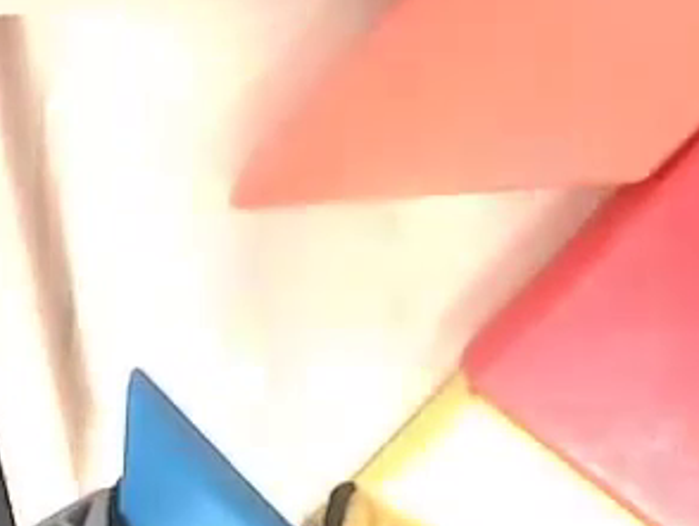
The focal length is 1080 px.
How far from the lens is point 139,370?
13.4cm

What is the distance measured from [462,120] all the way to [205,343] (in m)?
0.044

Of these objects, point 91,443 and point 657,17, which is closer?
point 657,17

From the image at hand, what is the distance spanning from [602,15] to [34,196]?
70 millimetres

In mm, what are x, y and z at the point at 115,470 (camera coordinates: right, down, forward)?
(-33, 29, 149)

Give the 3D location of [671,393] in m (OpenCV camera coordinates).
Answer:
(0.040, 0.017, 0.142)

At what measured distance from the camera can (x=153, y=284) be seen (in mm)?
140

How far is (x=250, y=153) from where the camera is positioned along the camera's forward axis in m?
0.135

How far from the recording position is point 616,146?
132mm

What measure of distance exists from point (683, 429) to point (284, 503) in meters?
0.054

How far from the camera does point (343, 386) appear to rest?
14.7 centimetres

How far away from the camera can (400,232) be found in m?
0.140

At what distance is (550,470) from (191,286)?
55 mm

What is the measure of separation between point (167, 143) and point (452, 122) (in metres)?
0.034

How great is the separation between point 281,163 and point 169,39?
0.020m

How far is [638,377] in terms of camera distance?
14.1 centimetres

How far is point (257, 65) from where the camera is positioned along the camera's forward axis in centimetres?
13.1

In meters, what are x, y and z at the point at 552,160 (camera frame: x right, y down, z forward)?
(0.023, -0.012, 0.132)

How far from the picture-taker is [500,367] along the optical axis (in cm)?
13.9

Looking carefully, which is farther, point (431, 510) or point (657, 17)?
point (431, 510)
